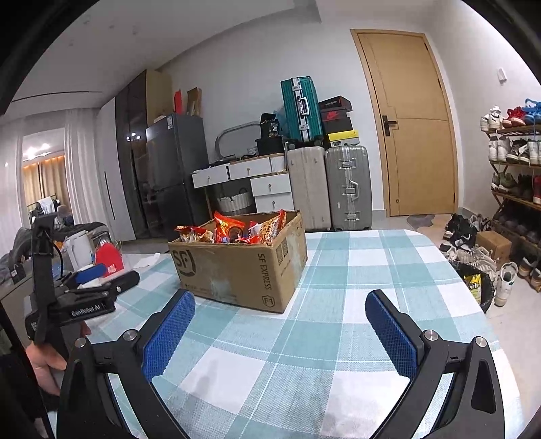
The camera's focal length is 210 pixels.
[request] From the camera, how far is the spot at pixel (296, 161), in metres? Answer in JSON.
[reply] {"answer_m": 1.78}
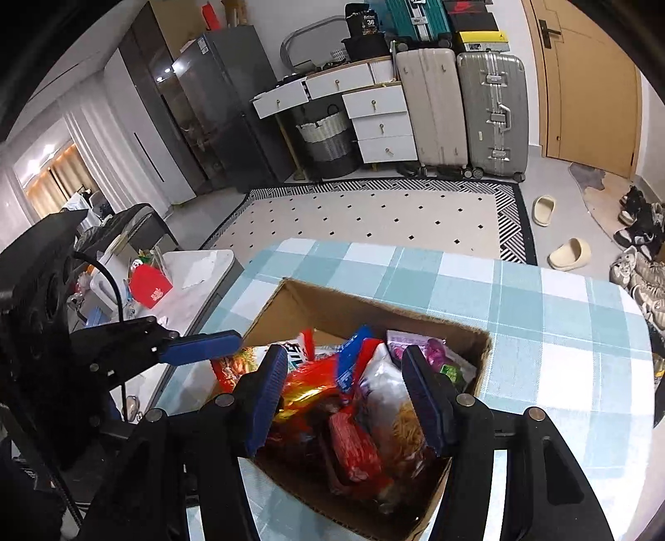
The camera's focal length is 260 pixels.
[request] From the camera, how far is the spot at pixel (479, 146), in metres? Answer in JSON.
[reply] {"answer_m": 1.18}
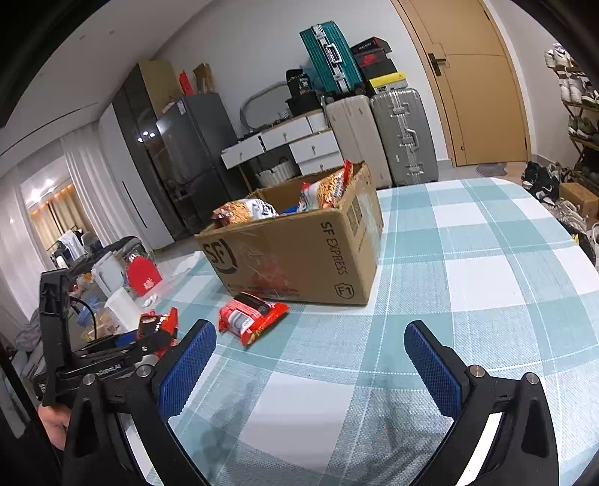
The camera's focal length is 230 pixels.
[request] From the camera, how far is the spot at pixel (125, 276), in metres? Answer in JSON.
[reply] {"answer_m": 0.74}
